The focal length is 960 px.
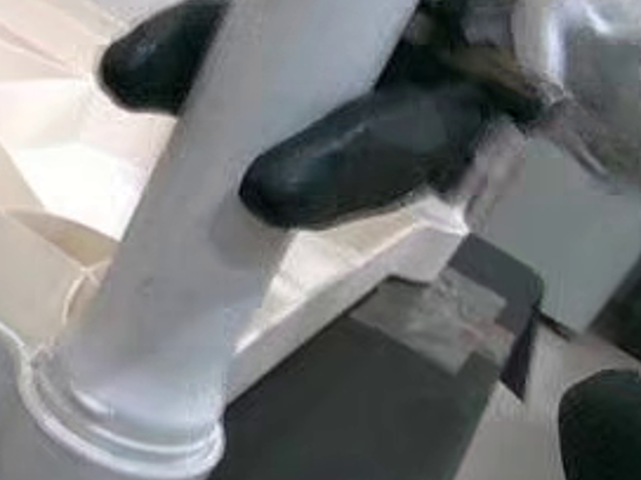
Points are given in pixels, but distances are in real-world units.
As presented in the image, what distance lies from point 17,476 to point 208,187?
0.079 meters

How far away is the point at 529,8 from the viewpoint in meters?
0.250

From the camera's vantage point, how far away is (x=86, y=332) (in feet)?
0.680

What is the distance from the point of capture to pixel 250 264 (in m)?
0.203

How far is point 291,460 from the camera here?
302mm

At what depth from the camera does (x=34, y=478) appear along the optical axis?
204 mm

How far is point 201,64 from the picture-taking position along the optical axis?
0.199 m

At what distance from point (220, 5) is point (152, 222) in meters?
0.049

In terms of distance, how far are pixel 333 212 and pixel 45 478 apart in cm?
8.7

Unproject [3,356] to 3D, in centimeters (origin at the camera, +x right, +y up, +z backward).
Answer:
(-7.4, -2.7, -21.5)

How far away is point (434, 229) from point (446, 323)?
0.048 m

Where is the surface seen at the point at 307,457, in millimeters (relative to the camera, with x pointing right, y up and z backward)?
(-5, -71, -309)

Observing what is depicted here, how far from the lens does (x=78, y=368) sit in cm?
20.6

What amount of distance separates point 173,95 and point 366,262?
8.19 inches

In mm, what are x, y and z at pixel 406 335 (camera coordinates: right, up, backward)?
(39, -46, -458)

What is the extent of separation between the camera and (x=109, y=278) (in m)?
0.206

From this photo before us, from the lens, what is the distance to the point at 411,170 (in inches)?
8.15
